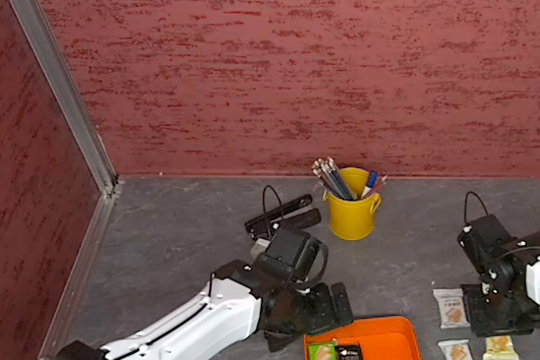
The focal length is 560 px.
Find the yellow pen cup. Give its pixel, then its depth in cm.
(351, 220), 110.6 cm
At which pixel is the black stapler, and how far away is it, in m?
(299, 213), 1.146 m
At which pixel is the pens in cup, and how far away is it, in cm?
(328, 173), 101.8 cm
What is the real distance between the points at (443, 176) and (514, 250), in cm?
62.4
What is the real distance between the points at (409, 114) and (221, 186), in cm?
43.7
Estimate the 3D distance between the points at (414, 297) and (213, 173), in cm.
54.8
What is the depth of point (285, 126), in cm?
116.2
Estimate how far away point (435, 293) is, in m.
1.044
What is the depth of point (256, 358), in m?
0.972
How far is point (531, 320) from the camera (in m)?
0.819
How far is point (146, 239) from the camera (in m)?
1.130
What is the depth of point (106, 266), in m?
1.096
